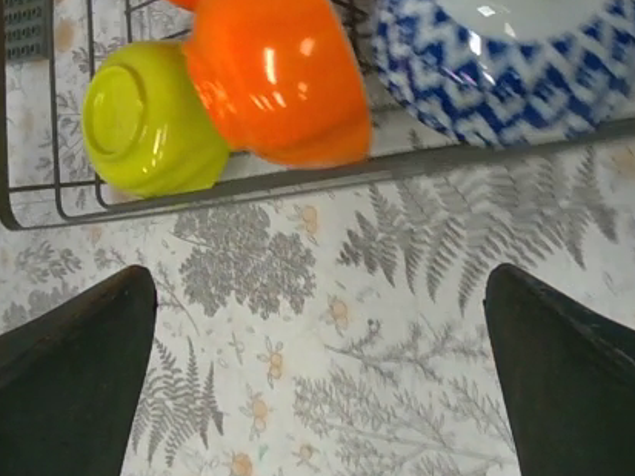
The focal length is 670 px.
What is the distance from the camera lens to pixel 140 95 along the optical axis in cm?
38.6

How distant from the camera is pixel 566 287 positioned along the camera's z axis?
317 mm

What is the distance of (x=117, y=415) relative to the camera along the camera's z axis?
0.411 ft

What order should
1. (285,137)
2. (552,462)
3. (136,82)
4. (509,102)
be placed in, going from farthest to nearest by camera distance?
1. (136,82)
2. (285,137)
3. (509,102)
4. (552,462)

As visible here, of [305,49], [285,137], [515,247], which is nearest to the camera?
[305,49]

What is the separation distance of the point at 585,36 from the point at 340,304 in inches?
8.60

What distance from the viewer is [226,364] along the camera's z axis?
1.493 feet

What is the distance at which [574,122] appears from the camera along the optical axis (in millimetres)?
248

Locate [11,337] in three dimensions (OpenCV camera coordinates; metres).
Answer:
(-0.047, 0.015, 0.103)

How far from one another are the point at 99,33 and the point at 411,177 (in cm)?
31.3

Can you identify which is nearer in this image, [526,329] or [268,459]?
[526,329]

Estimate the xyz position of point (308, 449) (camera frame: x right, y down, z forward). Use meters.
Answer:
(-0.006, 0.129, 0.416)

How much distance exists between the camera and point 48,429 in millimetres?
94

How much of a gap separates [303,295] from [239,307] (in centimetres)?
5.6

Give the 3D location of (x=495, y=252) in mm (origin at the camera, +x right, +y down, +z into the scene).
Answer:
(90, 7, 338)

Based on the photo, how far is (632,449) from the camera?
8.0 cm

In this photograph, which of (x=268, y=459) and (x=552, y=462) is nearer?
(x=552, y=462)

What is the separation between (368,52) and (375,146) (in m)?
0.055

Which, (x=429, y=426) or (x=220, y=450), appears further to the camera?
(x=220, y=450)

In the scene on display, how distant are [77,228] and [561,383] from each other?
512mm

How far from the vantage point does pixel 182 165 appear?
0.397m

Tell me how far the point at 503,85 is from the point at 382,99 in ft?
0.478

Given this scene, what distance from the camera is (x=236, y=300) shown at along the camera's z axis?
17.64 inches
